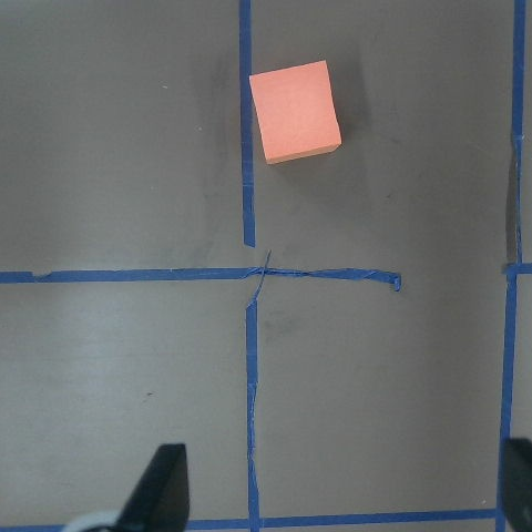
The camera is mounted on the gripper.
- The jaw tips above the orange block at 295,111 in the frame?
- No.
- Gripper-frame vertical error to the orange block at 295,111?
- 0.151 meters up.
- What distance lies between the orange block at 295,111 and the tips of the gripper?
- 0.289 meters.
